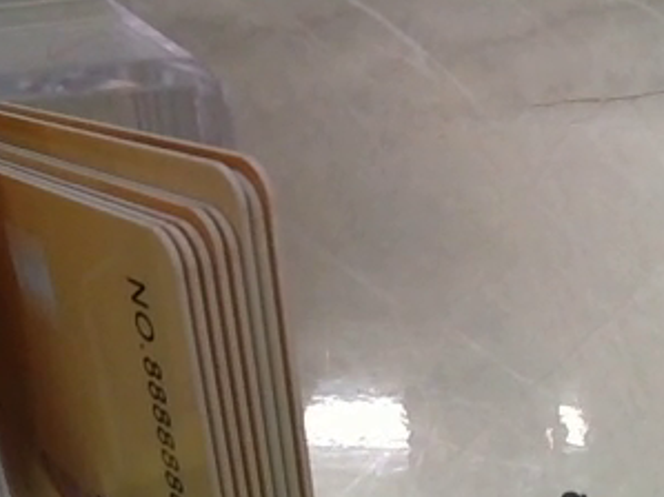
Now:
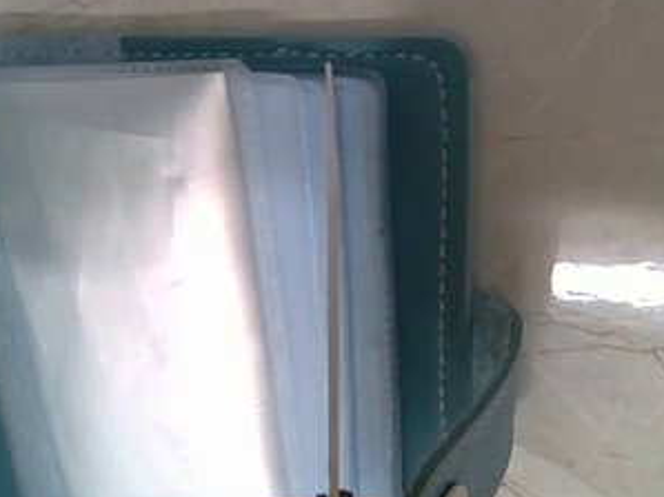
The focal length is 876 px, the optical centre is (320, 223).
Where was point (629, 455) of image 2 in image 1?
out of view
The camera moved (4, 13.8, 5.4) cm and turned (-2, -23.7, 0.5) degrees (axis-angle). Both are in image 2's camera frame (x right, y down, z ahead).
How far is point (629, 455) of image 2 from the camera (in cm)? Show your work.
Same point in image 1: out of view, so can't triangulate
Depth by eye ~ 13.9 cm
